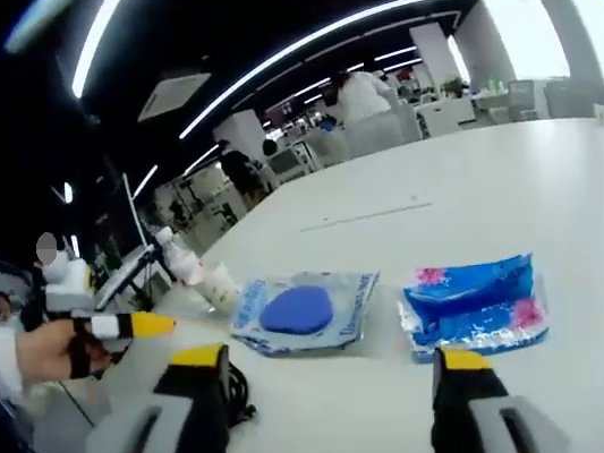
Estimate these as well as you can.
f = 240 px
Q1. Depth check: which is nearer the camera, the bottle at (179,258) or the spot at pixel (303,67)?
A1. The bottle at (179,258).

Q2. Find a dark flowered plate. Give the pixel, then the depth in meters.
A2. This photo doesn't show any dark flowered plate.

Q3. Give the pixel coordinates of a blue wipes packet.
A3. (475,304)

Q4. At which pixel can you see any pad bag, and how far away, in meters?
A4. (302,309), 0.286m

